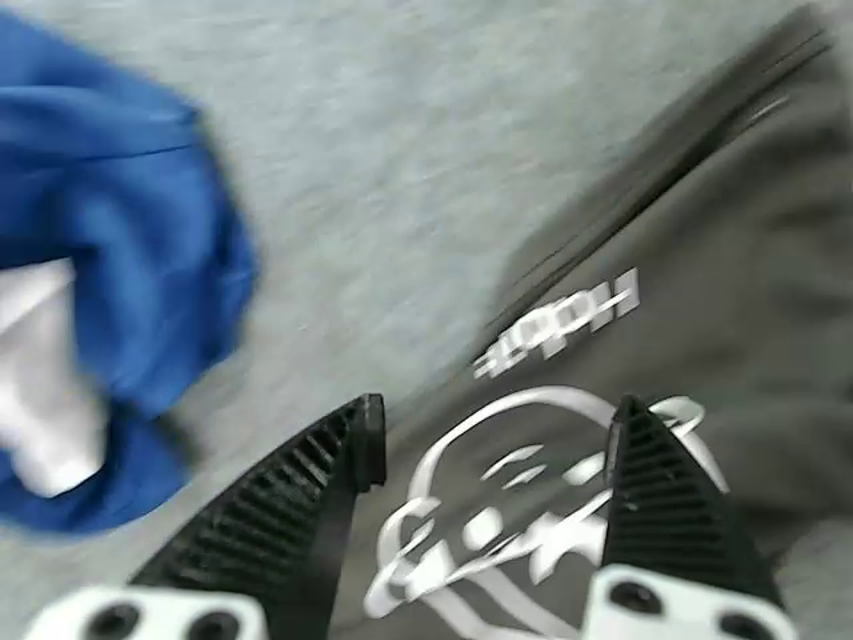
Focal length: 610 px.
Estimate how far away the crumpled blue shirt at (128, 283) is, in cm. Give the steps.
Physical size ≈ 19.0 cm
Edges: (128, 71), (128, 522)
Size in the image = 522 − 71 = 451 px
Distance from the camera = focal length × physical size ÷ size in the image = 610 × 19.0 ÷ 451 = 25.7 cm
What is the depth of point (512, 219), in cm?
25.5
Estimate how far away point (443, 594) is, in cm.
26.6
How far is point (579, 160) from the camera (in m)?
0.25
